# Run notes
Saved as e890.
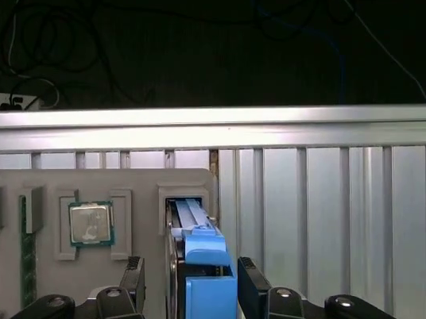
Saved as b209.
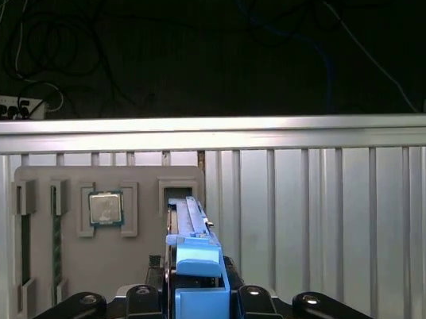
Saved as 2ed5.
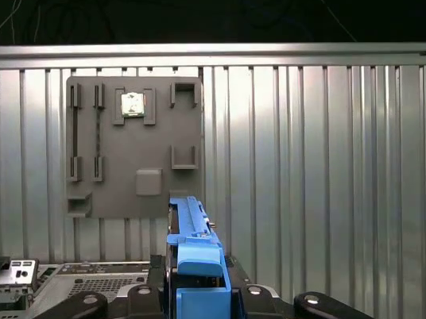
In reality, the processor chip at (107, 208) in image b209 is 3.6 cm wide.
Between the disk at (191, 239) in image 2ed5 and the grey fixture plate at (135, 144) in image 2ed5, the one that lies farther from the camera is the grey fixture plate.
